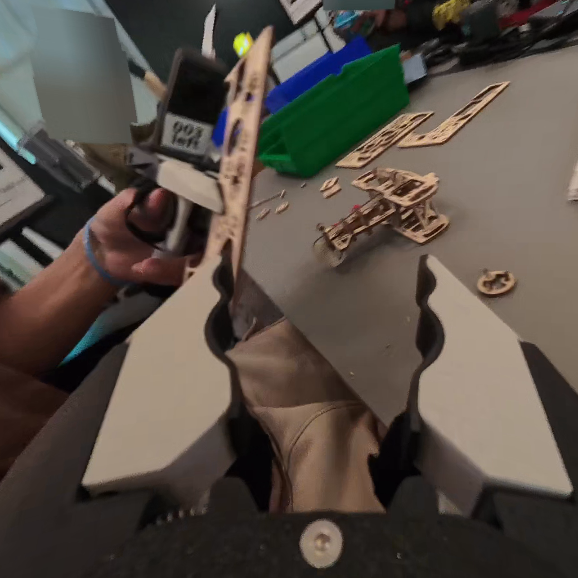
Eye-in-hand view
Operator: How far is the half-built wooden plane model @ column 383, row 209 to the green bin @ column 331, row 109, in inches?
Robot: approx. 14.3in
Operator: Distance of point column 332, row 443 from the lens, in inches?
Robot: approx. 9.7in
Operator: Compared with the half-built wooden plane model @ column 383, row 209, is the green bin @ column 331, row 109 closer to the camera? True or false?
Robot: false
Operator: Looking at this photo, what's the depth of point column 9, row 112, in inches?
Robot: approx. 178.9in
Operator: Do you think point column 507, row 364 or point column 573, row 373 is closer to the camera?
Robot: point column 507, row 364
